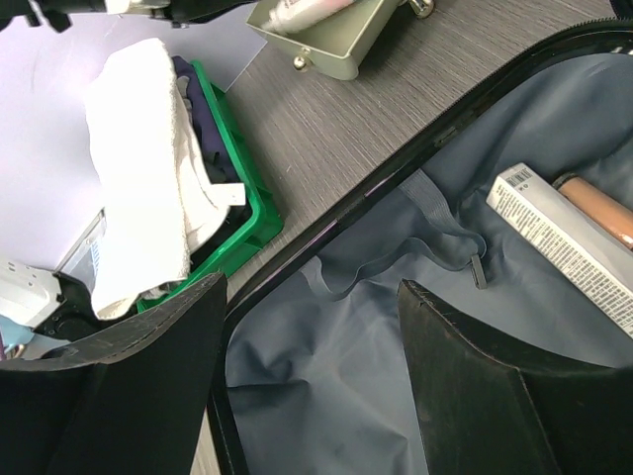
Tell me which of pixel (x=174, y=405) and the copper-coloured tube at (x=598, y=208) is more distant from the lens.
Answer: The copper-coloured tube at (x=598, y=208) is the more distant one.
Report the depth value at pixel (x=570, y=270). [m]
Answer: I'd say 0.279 m.
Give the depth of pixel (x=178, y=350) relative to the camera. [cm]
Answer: 10.0 cm from the camera.
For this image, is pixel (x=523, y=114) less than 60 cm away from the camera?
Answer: Yes
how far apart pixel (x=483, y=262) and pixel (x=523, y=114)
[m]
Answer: The distance is about 0.120 m.
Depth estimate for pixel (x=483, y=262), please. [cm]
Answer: It's 32.5 cm away.
